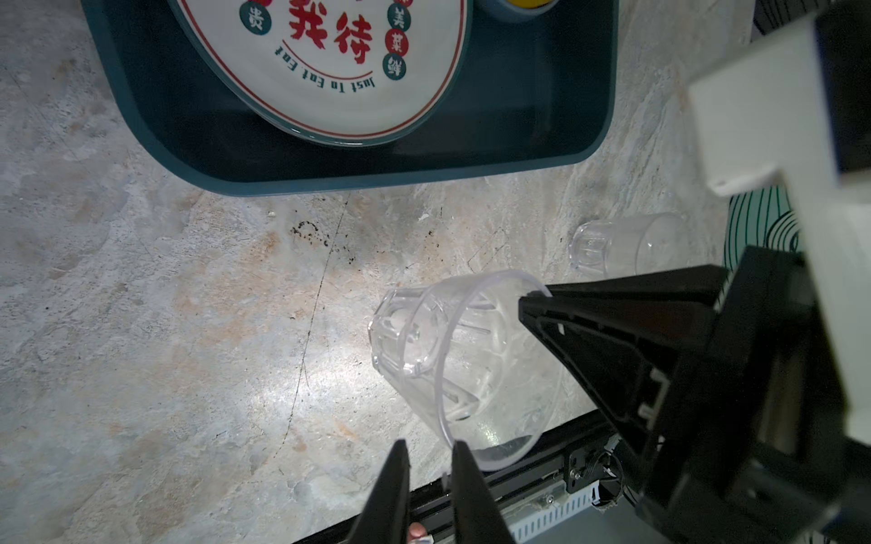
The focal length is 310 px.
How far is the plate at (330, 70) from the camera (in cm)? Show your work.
Actual span ~ 16.2 cm
Edge pixels: (215, 73), (456, 73)
Span in the image = 456 - 215 = 241 px
Distance from the camera = focal length * actual span / span in the image = 310 * 16.2 / 241 = 20.8 cm
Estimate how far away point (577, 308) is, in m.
0.134
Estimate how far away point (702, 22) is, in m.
0.400
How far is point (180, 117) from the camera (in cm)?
19.9
